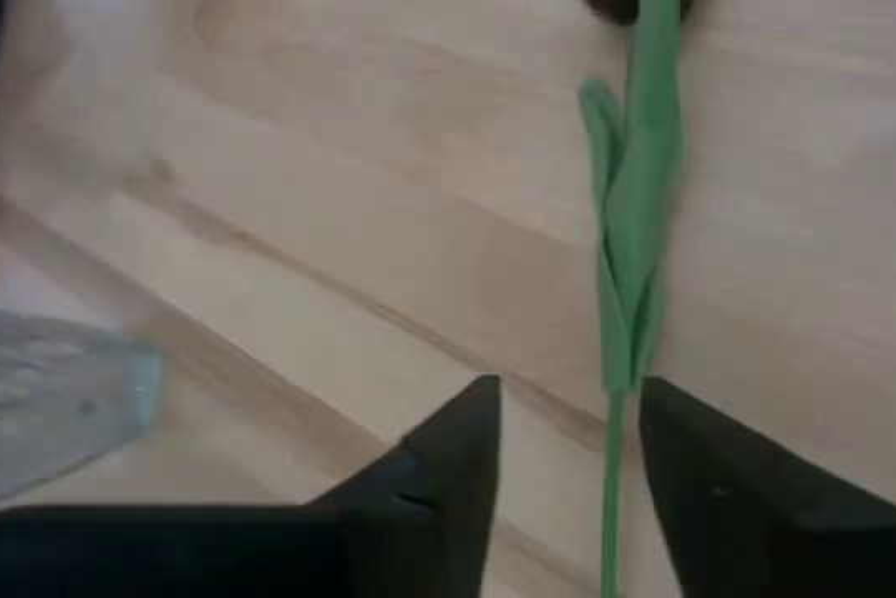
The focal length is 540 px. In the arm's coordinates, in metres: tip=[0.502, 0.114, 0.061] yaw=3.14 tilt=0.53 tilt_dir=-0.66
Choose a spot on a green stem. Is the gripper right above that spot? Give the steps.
Green stem: at (614, 429)
Going straight down, the gripper lands at: (636, 357)
Error right in the picture ~ -0.008 m
Error up in the picture ~ -0.024 m
Picture right, in the arm's axes = (cos(yaw), sin(yaw)) = (cos(3.14), sin(3.14)) = (-1.000, 0.002)
Picture up, in the arm's axes = (-sin(yaw), cos(yaw)) = (-0.002, -1.000)
Move = error right * picture right + error up * picture up = -0.008 * (-1.000, 0.002) + (-0.024) * (-0.002, -1.000) = (0.008, 0.024) m
Target = tip + move = (0.502, 0.114) + (0.008, 0.024) = (0.510, 0.138) m
Distance to move = sqrt(0.008**2 + 0.024**2) = 0.025 m
Lined up (within 0.02 m)? 0.025 >= 0.02, so no
